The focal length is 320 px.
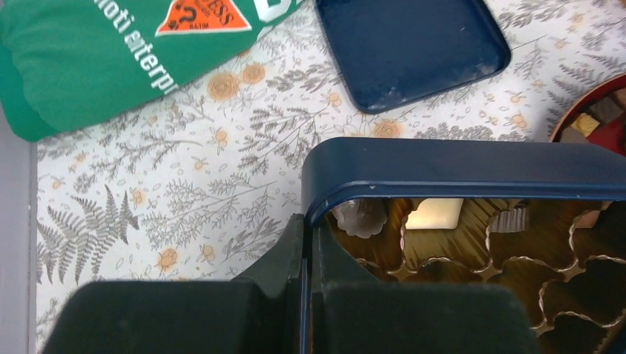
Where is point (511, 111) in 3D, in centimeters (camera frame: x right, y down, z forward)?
(21.5, -7.5, 34.4)

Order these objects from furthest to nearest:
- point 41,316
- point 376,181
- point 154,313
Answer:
point 41,316 > point 376,181 > point 154,313

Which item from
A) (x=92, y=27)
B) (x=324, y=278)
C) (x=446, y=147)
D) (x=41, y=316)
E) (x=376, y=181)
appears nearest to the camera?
(x=324, y=278)

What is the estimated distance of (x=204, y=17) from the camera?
36.0 centimetres

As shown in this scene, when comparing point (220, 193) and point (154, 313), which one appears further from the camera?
point (220, 193)

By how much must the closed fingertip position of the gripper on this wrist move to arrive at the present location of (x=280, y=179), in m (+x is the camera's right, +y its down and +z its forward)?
(-0.035, -0.020, 0.199)

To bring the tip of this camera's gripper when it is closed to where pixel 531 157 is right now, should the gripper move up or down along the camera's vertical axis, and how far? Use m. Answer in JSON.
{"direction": "up", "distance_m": 0.030}

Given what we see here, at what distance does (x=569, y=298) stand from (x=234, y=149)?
31.5 centimetres

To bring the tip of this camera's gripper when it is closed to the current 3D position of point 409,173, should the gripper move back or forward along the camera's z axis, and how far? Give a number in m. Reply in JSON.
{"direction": "back", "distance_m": 0.021}

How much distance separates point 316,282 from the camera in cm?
7.5

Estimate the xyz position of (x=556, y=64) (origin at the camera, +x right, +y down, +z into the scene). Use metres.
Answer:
(0.273, -0.131, 0.353)

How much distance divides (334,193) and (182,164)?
291mm

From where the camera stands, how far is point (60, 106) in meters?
0.354

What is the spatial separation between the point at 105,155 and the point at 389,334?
0.433 m

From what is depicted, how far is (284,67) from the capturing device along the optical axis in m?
0.385

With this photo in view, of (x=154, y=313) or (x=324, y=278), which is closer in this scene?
(x=154, y=313)

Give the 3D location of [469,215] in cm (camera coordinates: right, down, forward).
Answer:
(8.3, 1.9, 17.0)

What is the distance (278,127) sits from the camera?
1.196ft

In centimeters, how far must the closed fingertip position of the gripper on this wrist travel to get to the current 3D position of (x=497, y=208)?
9.9

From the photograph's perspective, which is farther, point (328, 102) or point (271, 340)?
point (328, 102)

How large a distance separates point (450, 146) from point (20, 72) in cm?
46.9

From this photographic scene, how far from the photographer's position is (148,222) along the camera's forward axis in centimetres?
35.0

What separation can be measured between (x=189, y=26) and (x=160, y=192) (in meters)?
0.191

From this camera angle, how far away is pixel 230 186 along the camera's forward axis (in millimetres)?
351

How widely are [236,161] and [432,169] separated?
0.266m

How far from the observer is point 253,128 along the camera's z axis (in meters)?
0.367

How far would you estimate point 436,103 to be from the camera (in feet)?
1.162
